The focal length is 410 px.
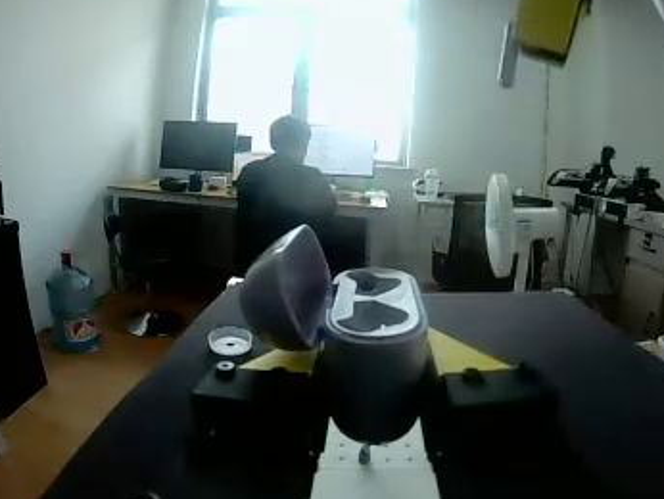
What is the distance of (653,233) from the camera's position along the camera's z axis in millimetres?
1439

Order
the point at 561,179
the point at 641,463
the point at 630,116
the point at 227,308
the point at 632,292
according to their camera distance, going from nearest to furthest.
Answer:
the point at 641,463 < the point at 227,308 < the point at 632,292 < the point at 561,179 < the point at 630,116

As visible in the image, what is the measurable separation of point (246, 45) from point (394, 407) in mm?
3076

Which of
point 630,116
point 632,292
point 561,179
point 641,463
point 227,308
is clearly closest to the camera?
point 641,463

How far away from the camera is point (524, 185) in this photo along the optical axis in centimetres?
273.2

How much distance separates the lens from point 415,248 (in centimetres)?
280.7

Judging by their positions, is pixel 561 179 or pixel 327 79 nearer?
pixel 561 179

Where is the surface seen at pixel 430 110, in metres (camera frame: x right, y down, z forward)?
(0.692, -0.971, 2.657)

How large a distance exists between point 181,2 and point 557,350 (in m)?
3.33

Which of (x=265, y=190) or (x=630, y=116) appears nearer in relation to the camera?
(x=265, y=190)

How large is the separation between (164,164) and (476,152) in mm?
2220

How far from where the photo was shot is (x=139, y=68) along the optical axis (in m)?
2.41

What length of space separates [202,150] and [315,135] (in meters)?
0.78

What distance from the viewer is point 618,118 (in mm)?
2265

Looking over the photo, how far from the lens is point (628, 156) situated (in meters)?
2.30

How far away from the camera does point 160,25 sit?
251.4 cm

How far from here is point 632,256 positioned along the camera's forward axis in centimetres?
162.6

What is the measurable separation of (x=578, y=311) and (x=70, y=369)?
1969 millimetres

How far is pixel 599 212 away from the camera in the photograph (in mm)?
1884

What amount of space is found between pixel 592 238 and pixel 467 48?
159.5 centimetres

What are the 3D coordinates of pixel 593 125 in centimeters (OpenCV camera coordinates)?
(192.1, -84.9, 241.2)

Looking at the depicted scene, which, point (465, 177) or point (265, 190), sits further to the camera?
point (465, 177)

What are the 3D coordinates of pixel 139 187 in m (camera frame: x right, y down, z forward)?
(-1.214, -0.344, 2.308)
